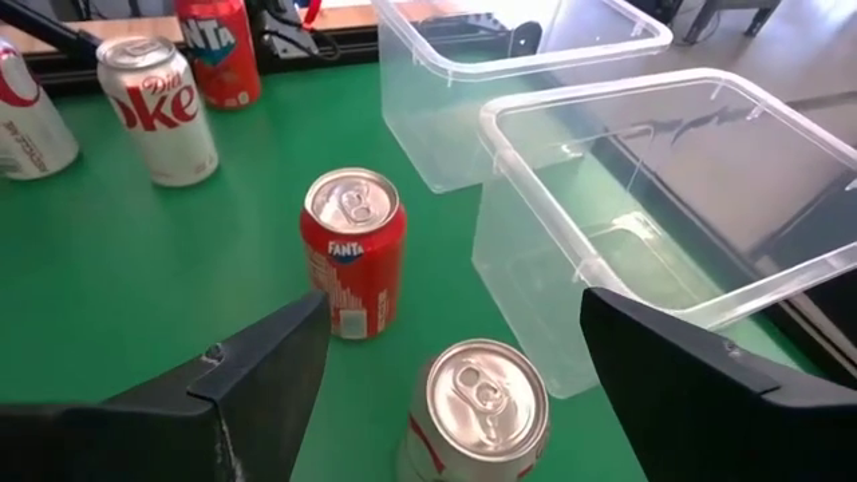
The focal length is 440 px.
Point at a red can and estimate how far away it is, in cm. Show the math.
Pixel: (351, 248)
Edges: (305, 253), (403, 253)
Span in the image = 403 - 305 = 98 px
Actual span: about 5.9 cm
Depth = focal length * actual span / span in the image = 440 * 5.9 / 98 = 26.5 cm
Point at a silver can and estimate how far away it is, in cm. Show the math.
Pixel: (489, 400)
Edges: (410, 410), (548, 410)
Span in the image = 548 - 410 = 138 px
Actual span: about 6.1 cm
Depth = focal length * actual span / span in the image = 440 * 6.1 / 138 = 19.4 cm
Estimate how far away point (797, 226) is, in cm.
34.2
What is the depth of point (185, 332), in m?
0.319
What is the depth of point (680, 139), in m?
0.416
